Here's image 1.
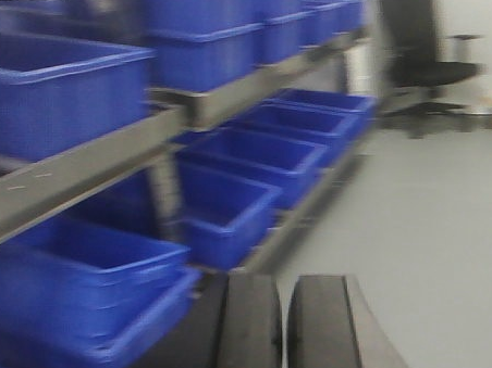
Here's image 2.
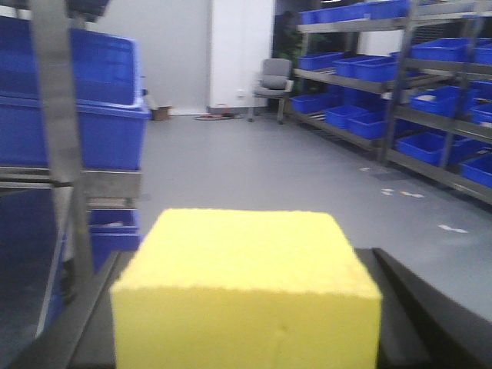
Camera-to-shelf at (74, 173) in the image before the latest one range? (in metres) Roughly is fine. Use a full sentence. In camera coordinates, the shelf at (74, 173) in the image before the latest one has a depth of 1.0 meters.
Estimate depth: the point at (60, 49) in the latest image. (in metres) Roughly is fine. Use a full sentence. The distance from the camera to the point at (60, 49) in the latest image is 0.7 meters.
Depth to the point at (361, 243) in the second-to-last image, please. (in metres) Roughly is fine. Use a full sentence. The estimated depth of the point at (361, 243) in the second-to-last image from the camera is 2.2 meters.
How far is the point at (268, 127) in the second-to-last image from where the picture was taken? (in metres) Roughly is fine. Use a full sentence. From the lens, the point at (268, 127) in the second-to-last image is about 2.5 meters away.
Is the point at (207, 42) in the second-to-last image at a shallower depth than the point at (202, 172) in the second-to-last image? yes
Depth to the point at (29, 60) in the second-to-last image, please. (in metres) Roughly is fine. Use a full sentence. From where the picture was taken, the point at (29, 60) in the second-to-last image is about 1.2 meters away.
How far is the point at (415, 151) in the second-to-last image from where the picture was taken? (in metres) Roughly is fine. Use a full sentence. The distance between the lens and the point at (415, 151) in the second-to-last image is 3.3 meters.
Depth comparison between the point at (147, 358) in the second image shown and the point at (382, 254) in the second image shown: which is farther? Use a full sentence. Comparing how far the point at (147, 358) in the second image shown and the point at (382, 254) in the second image shown are from the camera, the farther is the point at (382, 254) in the second image shown.
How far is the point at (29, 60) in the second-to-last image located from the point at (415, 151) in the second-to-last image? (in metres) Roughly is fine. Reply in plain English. Straight-line distance, the point at (29, 60) in the second-to-last image to the point at (415, 151) in the second-to-last image: 2.5 meters.
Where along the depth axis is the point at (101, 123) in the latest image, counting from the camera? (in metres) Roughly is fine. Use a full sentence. The depth of the point at (101, 123) in the latest image is 0.8 meters.
